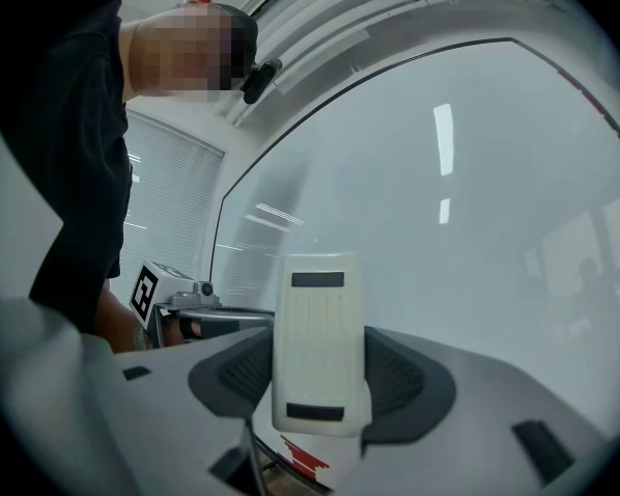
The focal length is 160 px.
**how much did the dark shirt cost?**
Can't tell from the photo

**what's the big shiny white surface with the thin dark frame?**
A whiteboard

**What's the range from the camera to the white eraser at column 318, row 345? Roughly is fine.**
Around 8 cm

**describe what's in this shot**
A gripper holds a pale whiteboard eraser in front of a whiteboard with some red marks, while a person in a dark shirt stands at the left with another device that has a black-and-white marker on it.

